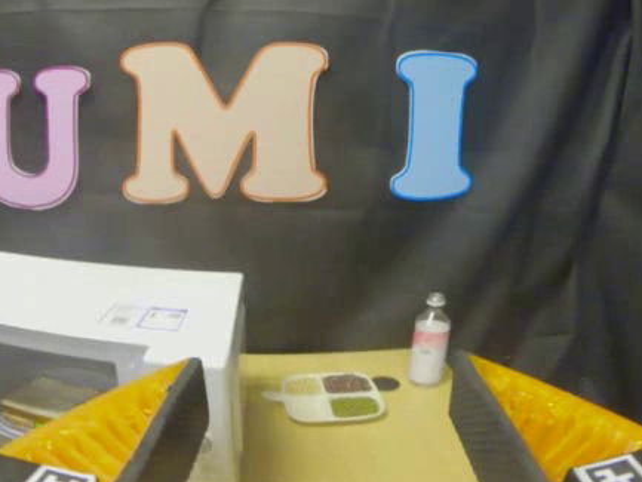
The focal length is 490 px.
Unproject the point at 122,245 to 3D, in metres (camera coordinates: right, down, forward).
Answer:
(-0.374, 0.021, 0.842)

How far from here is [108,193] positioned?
2.670 feet

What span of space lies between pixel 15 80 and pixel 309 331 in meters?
0.820

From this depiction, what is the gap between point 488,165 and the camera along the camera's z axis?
888mm

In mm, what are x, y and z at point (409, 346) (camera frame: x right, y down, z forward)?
(186, 259, 975)

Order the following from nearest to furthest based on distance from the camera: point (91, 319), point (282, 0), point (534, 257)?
point (91, 319) → point (282, 0) → point (534, 257)

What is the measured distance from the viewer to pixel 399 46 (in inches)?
31.71

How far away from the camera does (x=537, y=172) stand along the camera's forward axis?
87.2cm

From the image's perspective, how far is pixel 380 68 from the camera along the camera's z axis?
0.814 m

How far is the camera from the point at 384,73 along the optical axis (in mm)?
817

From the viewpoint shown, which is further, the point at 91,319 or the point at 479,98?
the point at 479,98

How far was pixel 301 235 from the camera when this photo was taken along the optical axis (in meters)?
0.884

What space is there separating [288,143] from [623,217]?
719 millimetres

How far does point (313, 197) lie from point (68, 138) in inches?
19.02

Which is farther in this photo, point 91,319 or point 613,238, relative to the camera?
point 613,238

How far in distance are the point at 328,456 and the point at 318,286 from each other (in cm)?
38.8

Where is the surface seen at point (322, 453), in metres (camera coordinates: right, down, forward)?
(0.002, 0.365, 0.644)

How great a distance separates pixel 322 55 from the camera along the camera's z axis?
0.793m

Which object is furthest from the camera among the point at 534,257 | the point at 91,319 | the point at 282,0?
the point at 534,257

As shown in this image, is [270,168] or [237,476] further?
[270,168]

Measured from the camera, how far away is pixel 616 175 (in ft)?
2.859

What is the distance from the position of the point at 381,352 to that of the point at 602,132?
2.310 ft

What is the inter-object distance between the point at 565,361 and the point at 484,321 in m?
0.262
